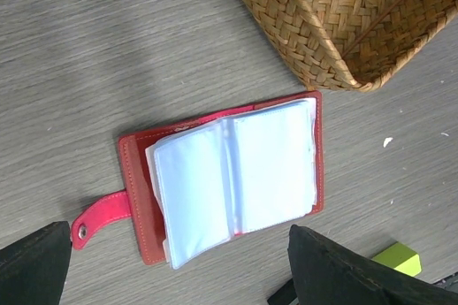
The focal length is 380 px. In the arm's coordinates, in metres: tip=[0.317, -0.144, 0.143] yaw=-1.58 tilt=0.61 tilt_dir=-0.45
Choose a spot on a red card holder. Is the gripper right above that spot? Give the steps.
Red card holder: at (131, 202)
Where the gripper would land: (127, 152)
Error right in the image ≈ 0.000 m
Error up in the image ≈ -0.038 m
Image right, in the arm's axes = (cos(yaw), sin(yaw)) = (cos(-1.58), sin(-1.58)) = (-0.009, -1.000)
Image up, in the arm's axes = (-sin(yaw), cos(yaw)) = (1.000, -0.009)
Move = error right · image right + error up · image up = 0.000 · (-0.009, -1.000) + (-0.038) · (1.000, -0.009) = (-0.038, 0.000) m
Target = tip + move = (0.317, -0.144) + (-0.038, 0.000) = (0.279, -0.144) m
Distance to move = √((-0.038)² + 0.000²) = 0.038 m
Lined up (within 0.02 m)? 0.038 ≥ 0.02, so no
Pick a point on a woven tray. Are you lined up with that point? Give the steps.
Woven tray: at (347, 19)
Where the gripper would land: (127, 152)
Error right in the image ≈ 0.164 m
Error up in the image ≈ 0.088 m
Image right, in the arm's axes = (cos(yaw), sin(yaw)) = (cos(-1.58), sin(-1.58)) = (-0.009, -1.000)
Image up, in the arm's axes = (-sin(yaw), cos(yaw)) = (1.000, -0.009)
Move = error right · image right + error up · image up = 0.164 · (-0.009, -1.000) + 0.088 · (1.000, -0.009) = (0.087, -0.165) m
Target = tip + move = (0.317, -0.144) + (0.087, -0.165) = (0.404, -0.309) m
Distance to move = √(0.087² + (-0.165)²) = 0.187 m
Lined up (within 0.02 m)? 0.187 ≥ 0.02, so no
